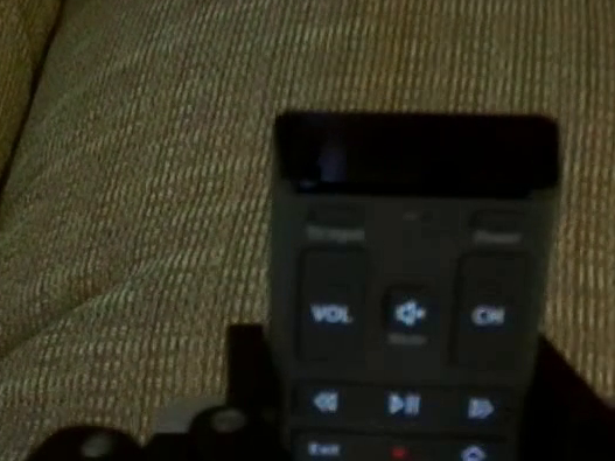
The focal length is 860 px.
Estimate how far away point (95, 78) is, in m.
0.394
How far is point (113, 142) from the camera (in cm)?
36.8
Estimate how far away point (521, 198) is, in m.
0.133
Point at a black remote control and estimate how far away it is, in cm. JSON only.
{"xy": [416, 194], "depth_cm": 13.4}
